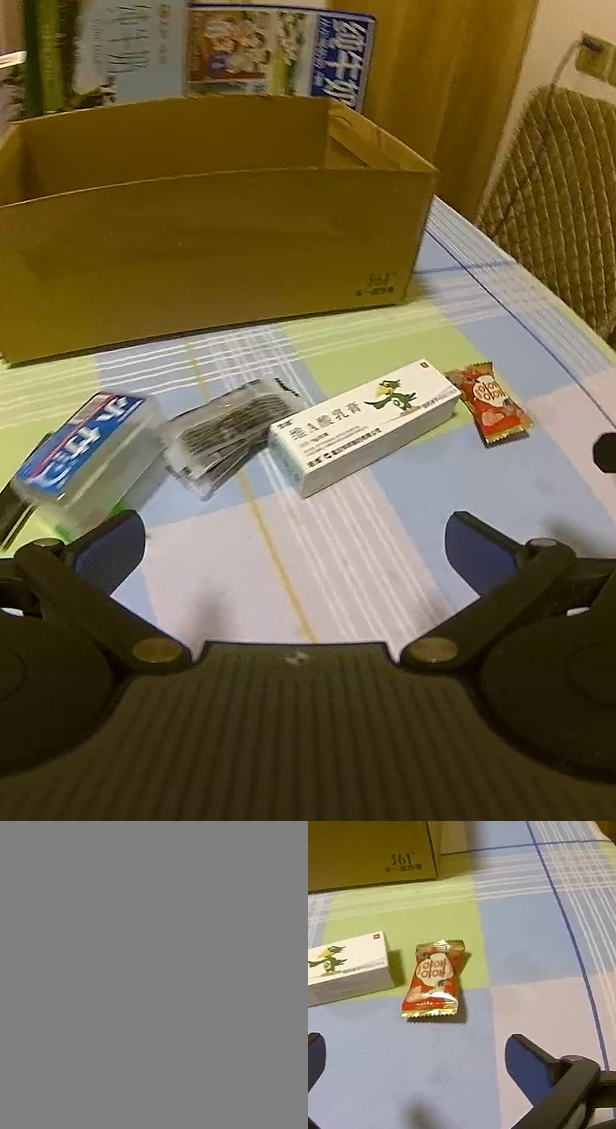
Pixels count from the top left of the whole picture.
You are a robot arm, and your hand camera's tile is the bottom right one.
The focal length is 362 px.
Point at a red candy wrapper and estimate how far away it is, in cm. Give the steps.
Pixel: (434, 978)
Edge pixels: (412, 977), (460, 983)
Apparent size = sqrt((460 - 412)**2 + (983 - 977)**2) = 48 px
Actual size ~ 3.4 cm
Depth = focal length * actual size / apparent size = 362 * 3.4 / 48 = 25.6 cm
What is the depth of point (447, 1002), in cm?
24.3
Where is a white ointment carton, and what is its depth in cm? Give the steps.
Pixel: (319, 974)
Edge pixels: (308, 949), (321, 1004)
Apparent size = sqrt((321 - 308)**2 + (1004 - 949)**2) = 57 px
Actual size ~ 4.6 cm
Depth = focal length * actual size / apparent size = 362 * 4.6 / 57 = 29.2 cm
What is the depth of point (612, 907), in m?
0.286
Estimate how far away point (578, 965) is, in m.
0.257
